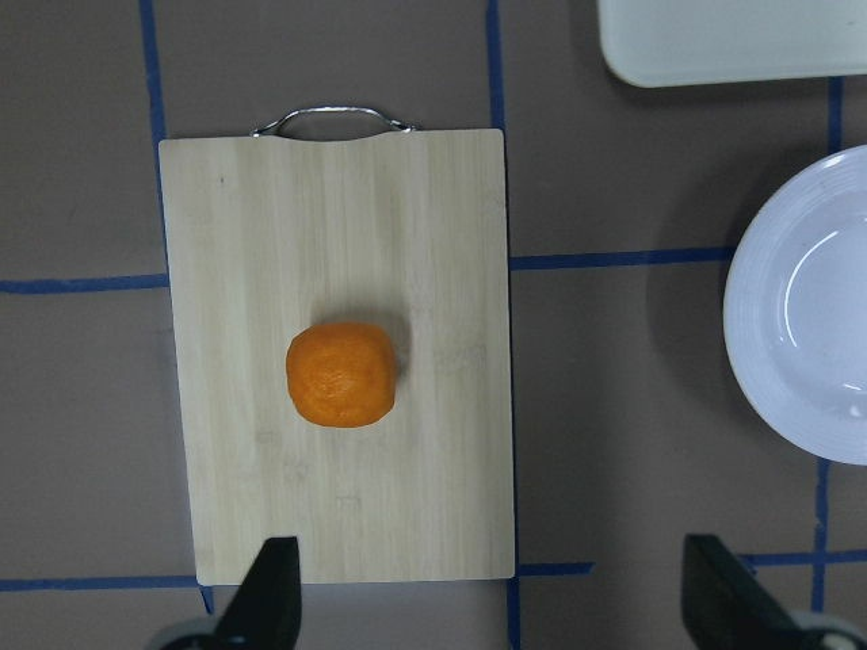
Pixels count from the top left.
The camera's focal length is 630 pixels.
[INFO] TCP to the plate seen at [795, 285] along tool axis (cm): 30
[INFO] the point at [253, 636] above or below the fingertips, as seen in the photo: below
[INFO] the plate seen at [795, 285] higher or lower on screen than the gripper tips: higher
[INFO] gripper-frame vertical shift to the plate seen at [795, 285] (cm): 5 up
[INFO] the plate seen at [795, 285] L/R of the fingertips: right
